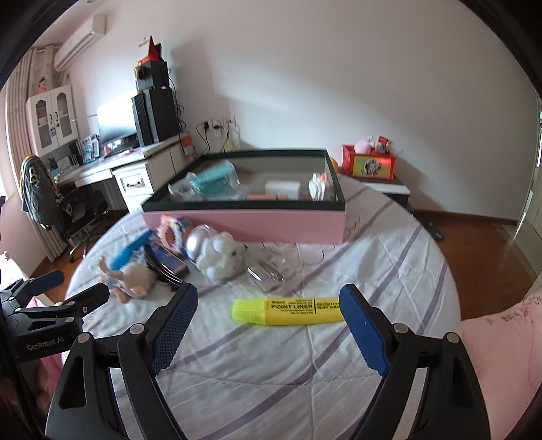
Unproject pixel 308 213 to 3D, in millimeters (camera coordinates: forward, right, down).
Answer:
(229, 46, -21)

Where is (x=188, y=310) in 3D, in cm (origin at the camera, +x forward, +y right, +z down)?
(9.6, -4.0, 4.0)

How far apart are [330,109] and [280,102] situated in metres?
0.328

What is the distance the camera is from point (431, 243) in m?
0.222

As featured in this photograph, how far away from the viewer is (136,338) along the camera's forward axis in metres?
0.060

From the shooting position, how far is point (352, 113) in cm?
113.7

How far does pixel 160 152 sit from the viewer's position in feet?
3.507

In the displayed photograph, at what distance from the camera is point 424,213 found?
1.437 m

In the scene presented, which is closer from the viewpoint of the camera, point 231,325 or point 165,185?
point 231,325

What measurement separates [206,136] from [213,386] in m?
1.508

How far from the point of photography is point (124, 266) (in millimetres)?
192

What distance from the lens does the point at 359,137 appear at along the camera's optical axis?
1.224 meters

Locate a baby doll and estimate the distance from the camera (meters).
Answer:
(133, 276), 0.187 meters

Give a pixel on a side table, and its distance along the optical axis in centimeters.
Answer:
(389, 188), 106.2 centimeters

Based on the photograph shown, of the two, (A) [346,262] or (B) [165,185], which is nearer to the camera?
(A) [346,262]

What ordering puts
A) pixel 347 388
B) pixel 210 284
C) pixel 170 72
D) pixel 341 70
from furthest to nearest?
pixel 170 72 > pixel 341 70 > pixel 210 284 > pixel 347 388

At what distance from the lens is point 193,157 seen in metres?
1.361

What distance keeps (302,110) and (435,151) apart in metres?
1.088

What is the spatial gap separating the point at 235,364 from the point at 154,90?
1.415 meters

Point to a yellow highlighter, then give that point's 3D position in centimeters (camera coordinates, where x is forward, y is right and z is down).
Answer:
(288,309), at (16.6, 1.8, 6.5)
